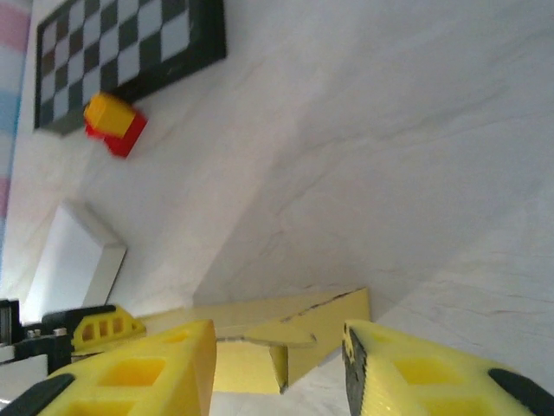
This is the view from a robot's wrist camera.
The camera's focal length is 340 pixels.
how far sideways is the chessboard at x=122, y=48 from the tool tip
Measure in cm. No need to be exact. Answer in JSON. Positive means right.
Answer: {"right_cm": -19}
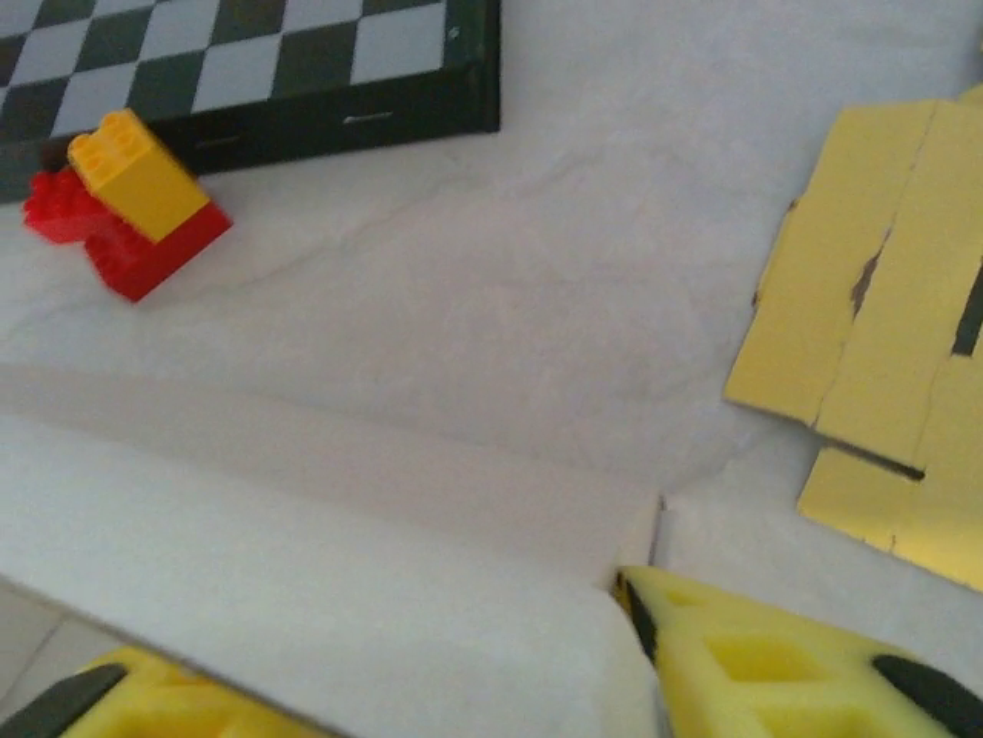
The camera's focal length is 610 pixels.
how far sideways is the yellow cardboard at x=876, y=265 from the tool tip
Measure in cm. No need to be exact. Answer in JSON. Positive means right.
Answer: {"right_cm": 13}
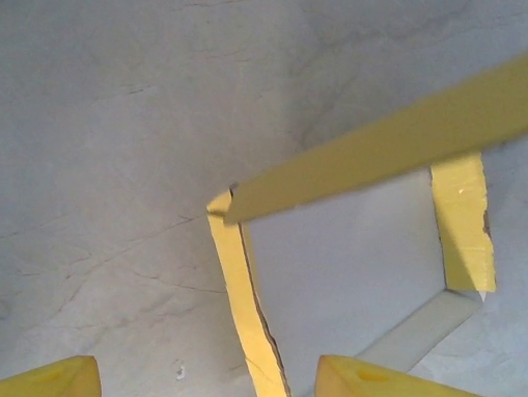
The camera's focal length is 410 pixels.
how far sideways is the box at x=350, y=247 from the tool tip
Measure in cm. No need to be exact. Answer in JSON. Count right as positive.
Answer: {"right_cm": 10}
